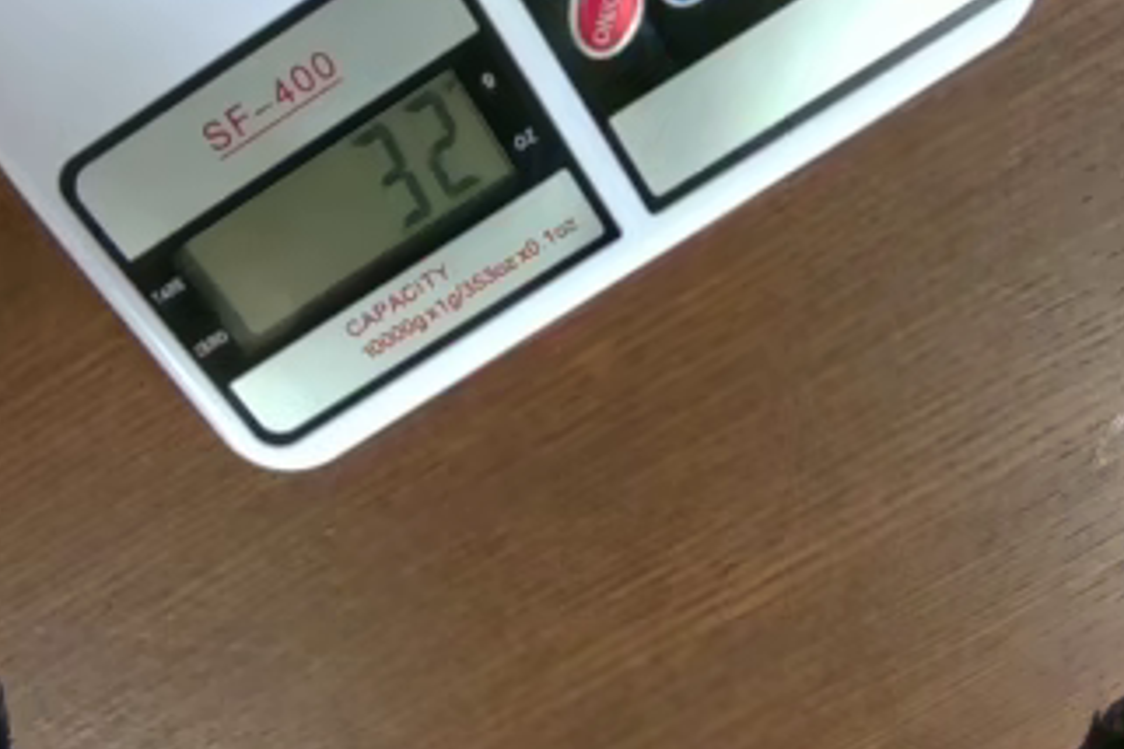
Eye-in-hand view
distance camera to the display (millimeters): 176
the display actual length (millimeters): 51
the display grasp width (millimeters): 19
the scale z-depth (millimeters): 167
